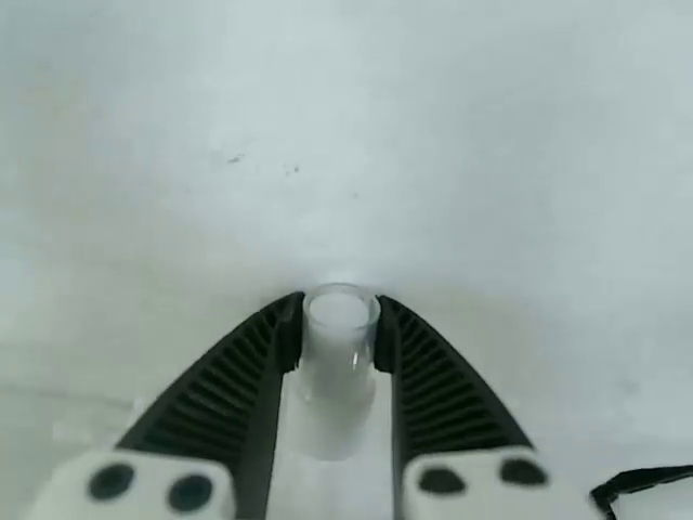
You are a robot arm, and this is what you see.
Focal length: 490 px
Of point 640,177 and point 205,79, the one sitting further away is point 640,177.
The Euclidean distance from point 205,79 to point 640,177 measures 11.0 centimetres.
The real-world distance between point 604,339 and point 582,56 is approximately 9.5 centimetres.
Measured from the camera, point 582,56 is 10.8 centimetres away.
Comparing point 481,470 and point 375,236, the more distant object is point 375,236.
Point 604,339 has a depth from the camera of 16.3 centimetres.
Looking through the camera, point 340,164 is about 11.4 centimetres away.
